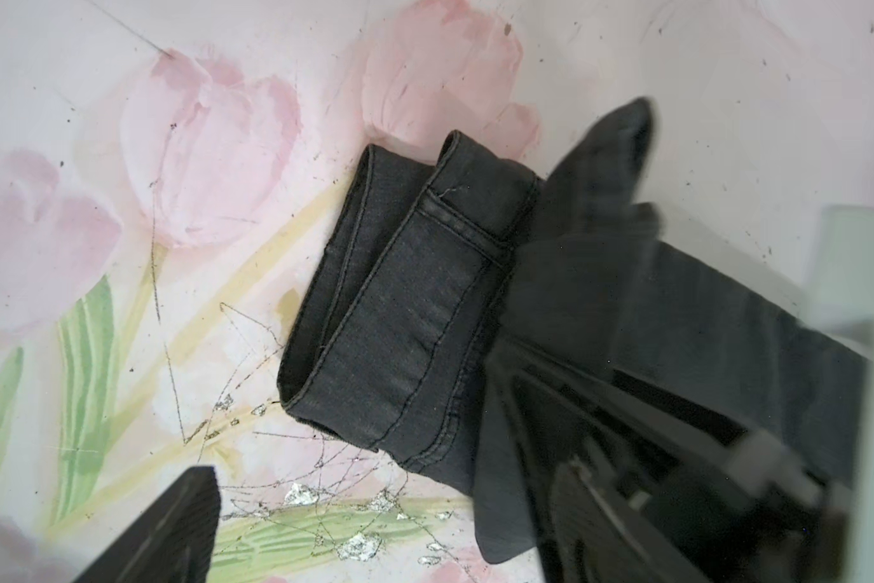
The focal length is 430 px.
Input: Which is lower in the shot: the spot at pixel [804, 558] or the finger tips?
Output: the spot at pixel [804, 558]
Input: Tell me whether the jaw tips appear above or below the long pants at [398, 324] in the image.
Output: below
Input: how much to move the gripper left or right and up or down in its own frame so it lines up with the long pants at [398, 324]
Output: 0.6 centimeters to the right, then 5.7 centimeters down
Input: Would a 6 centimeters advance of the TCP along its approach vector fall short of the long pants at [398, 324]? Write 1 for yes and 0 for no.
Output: 1
